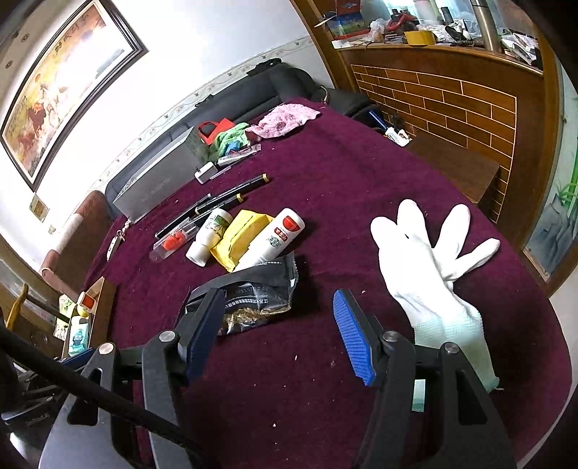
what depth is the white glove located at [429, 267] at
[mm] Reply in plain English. The range from the camera to the white glove located at [429, 267] is 120 mm.
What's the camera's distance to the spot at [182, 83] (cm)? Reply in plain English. The camera sees the spot at [182, 83] at a depth of 126.7 cm.
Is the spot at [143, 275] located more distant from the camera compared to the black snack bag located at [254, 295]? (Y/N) Y.
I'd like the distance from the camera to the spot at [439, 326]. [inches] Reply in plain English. The estimated depth of the spot at [439, 326] from the camera is 4.1 in.
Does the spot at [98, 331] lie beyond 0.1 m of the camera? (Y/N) Y.
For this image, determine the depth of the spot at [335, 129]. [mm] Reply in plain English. The range from the camera to the spot at [335, 129] is 358 mm.
